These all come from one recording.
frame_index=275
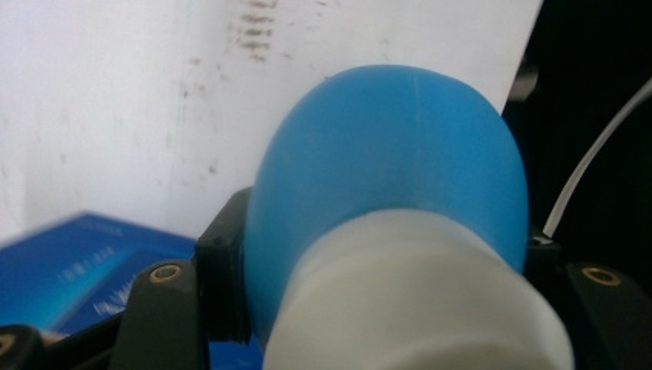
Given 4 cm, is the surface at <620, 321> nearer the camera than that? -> No
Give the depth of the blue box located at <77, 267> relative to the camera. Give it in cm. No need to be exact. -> Looks like 26 cm.
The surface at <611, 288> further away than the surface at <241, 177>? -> No
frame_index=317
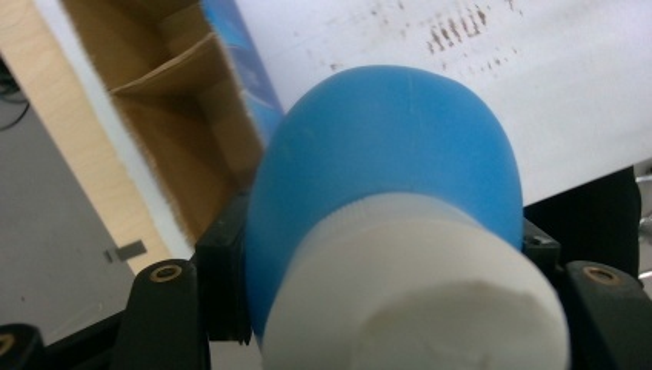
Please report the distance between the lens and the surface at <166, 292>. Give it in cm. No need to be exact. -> The camera is 8 cm from the surface at <166, 292>.
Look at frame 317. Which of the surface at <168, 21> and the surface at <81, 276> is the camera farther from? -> My answer is the surface at <81, 276>.
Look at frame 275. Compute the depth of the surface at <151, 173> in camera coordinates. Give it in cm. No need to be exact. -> About 34 cm.
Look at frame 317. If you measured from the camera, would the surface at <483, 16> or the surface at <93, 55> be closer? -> Pretty sure it's the surface at <93, 55>.
